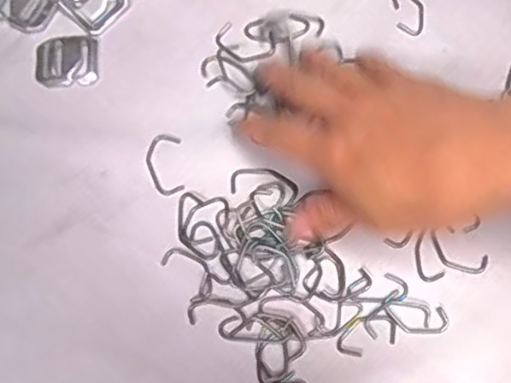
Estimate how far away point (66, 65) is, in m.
0.357
